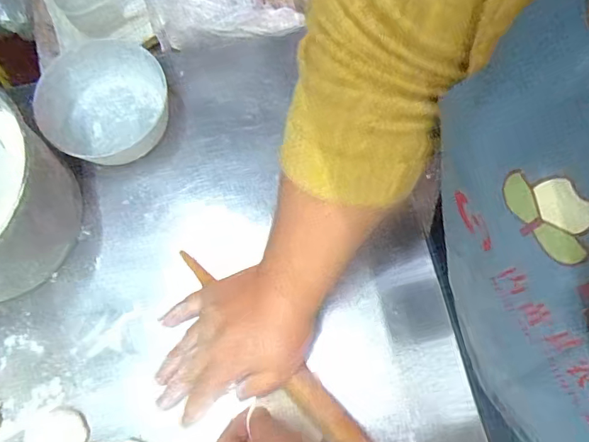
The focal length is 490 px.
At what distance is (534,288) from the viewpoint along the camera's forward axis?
0.640 ft

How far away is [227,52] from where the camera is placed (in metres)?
0.496

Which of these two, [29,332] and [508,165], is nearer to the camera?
[508,165]

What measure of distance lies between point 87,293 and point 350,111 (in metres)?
0.297

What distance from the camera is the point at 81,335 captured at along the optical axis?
1.387 feet

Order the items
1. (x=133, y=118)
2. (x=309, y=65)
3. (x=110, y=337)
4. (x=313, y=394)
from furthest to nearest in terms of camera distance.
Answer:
(x=133, y=118) → (x=110, y=337) → (x=313, y=394) → (x=309, y=65)

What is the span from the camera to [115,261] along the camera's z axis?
0.441 metres

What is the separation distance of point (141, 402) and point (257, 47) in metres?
0.352

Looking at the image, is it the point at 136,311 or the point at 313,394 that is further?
the point at 136,311

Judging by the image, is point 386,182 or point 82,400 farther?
point 82,400

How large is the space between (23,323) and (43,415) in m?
0.081

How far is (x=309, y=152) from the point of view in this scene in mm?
296

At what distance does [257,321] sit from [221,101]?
23.1 cm

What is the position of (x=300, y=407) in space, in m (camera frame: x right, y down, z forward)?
(0.005, 0.147, 0.385)

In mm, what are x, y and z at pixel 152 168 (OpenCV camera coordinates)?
(-134, -50, 463)

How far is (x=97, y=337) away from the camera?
1.385 ft

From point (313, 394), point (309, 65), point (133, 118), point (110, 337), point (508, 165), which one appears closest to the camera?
point (508, 165)

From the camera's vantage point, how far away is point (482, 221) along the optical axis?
0.686ft

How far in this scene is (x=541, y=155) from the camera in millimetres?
164

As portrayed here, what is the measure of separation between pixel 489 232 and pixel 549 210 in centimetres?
3.7

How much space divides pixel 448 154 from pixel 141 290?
309 millimetres

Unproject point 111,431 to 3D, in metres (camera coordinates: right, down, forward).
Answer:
(-0.150, 0.172, 0.400)

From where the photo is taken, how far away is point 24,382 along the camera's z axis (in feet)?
1.365
